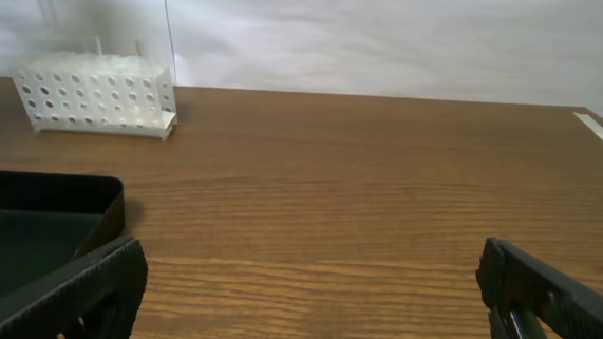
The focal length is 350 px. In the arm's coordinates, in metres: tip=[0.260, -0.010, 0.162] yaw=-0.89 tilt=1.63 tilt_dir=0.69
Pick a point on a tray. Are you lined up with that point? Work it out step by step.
Tray: pixel (48, 196)
Spot straight below the gripper: below the picture
Offset right in the picture ~ -0.253 m
Offset up in the picture ~ 0.166 m
Picture right, in the arm's axes = (cos(yaw), sin(yaw)) = (cos(-0.89), sin(-0.89)) = (0.629, -0.777)
Picture up, in the arm's axes = (-sin(yaw), cos(yaw)) = (0.777, 0.629)
Move = offset right * picture right + offset up * picture up = -0.253 * (0.629, -0.777) + 0.166 * (0.777, 0.629) = (-0.030, 0.301) m
Target = tip + move = (0.260, -0.010) + (-0.030, 0.301) = (0.230, 0.291) m
Distance to move = sqrt((-0.030)**2 + 0.301**2) = 0.302 m
Lined up (within 0.02 m)? 0.302 >= 0.02, so no
